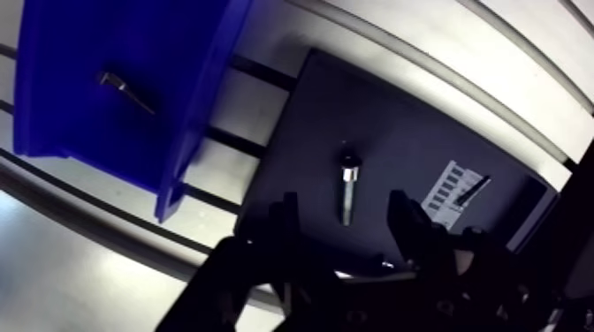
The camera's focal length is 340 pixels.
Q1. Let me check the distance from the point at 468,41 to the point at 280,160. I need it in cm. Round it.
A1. About 14 cm, straight-line.

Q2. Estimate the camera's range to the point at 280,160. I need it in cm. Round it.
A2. The depth is 22 cm.

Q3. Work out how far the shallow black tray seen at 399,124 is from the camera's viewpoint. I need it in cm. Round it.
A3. Looks like 20 cm.

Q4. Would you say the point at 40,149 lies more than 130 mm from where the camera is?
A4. yes

